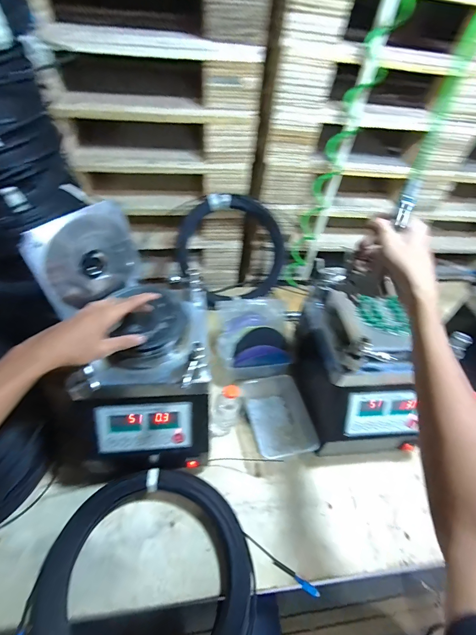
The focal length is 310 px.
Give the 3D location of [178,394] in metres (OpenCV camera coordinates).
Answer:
(-0.098, 0.127, 0.509)

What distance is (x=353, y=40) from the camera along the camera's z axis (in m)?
0.694

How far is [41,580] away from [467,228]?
1449 mm

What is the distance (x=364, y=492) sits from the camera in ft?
2.016

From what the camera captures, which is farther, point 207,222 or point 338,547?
point 207,222

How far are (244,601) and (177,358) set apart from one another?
37.7cm

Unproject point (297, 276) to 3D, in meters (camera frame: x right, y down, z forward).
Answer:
(0.195, -0.136, 1.053)

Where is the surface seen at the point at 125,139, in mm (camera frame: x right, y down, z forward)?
(-299, -471, 843)

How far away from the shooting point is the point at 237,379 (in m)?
0.729

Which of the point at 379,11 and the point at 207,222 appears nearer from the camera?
the point at 379,11

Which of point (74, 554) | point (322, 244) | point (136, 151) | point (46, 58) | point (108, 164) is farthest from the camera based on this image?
point (322, 244)

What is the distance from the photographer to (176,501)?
0.570 metres

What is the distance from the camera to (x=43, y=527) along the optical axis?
519 mm

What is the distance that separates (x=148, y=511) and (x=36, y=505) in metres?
0.196

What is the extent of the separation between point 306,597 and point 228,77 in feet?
5.015

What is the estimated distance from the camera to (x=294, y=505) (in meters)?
0.586

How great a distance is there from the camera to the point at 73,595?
1.488 feet

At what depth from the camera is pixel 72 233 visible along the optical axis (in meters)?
0.474

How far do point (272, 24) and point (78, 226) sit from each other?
0.601 meters

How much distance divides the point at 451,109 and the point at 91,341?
100.3 centimetres

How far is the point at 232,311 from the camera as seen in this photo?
740mm

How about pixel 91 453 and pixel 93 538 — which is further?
pixel 91 453

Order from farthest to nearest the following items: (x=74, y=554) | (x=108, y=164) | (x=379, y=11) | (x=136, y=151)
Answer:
(x=136, y=151), (x=108, y=164), (x=379, y=11), (x=74, y=554)
